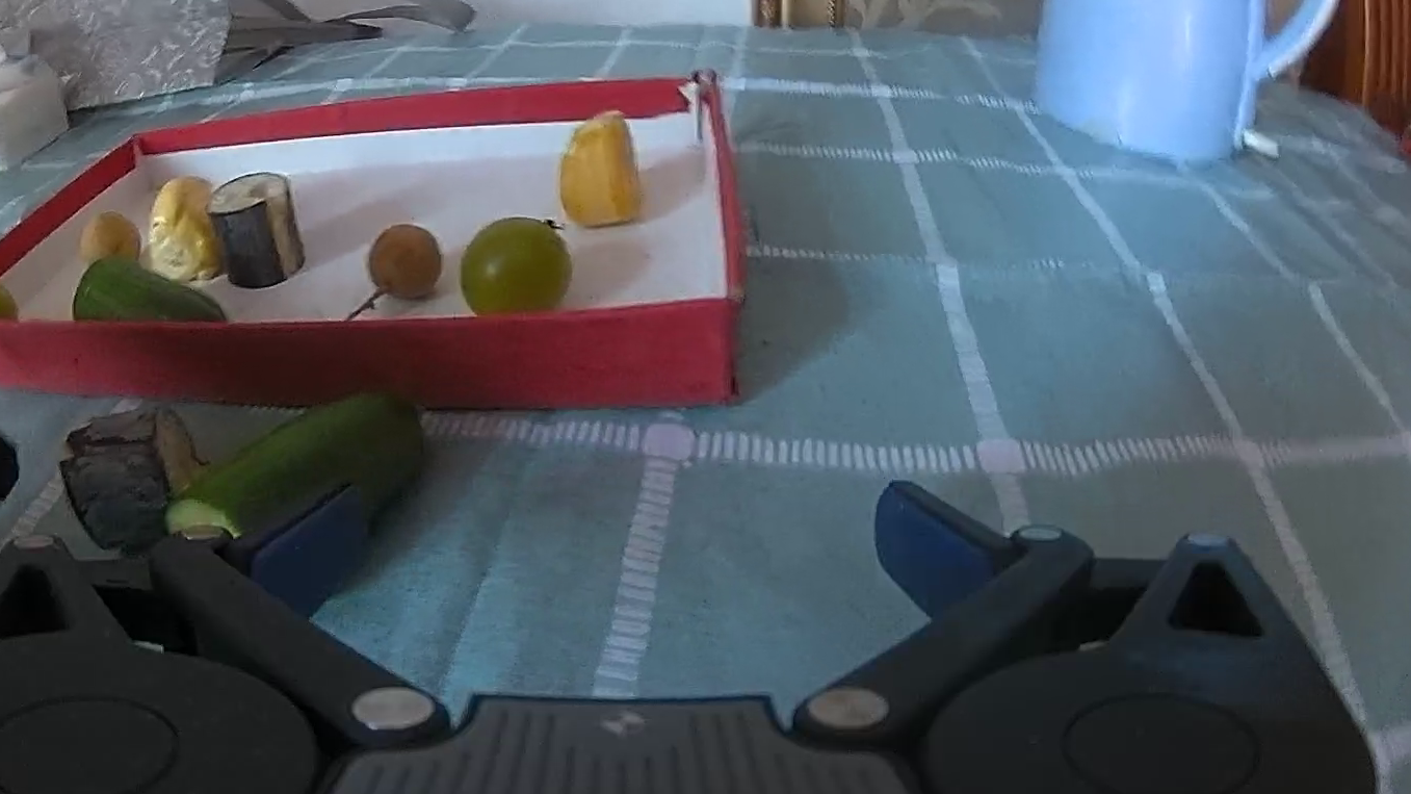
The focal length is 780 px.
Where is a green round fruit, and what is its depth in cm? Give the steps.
Pixel: (515, 266)
Edges: (459, 266), (572, 266)
Apparent size = 572 - 459 = 113 px
Real size ≈ 3.6 cm
Distance = focal length × real size / apparent size = 780 × 3.6 / 113 = 24.8 cm
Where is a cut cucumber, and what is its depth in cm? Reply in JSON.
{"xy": [139, 295], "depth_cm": 22.5}
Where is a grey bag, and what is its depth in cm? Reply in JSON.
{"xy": [123, 28], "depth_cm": 53.6}
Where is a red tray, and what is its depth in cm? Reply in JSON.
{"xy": [333, 356], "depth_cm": 20.5}
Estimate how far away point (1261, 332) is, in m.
0.223
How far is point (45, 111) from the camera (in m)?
0.505
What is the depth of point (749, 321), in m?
0.253
